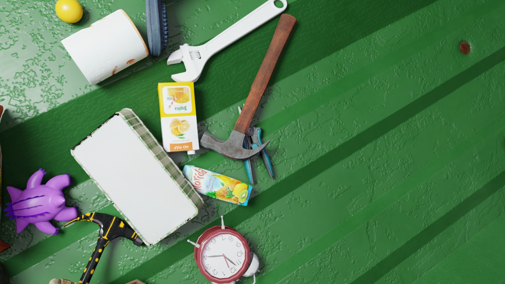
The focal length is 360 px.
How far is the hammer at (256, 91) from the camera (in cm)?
66.6
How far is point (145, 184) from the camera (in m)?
0.557
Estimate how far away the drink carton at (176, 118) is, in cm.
62.4
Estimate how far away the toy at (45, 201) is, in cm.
55.3
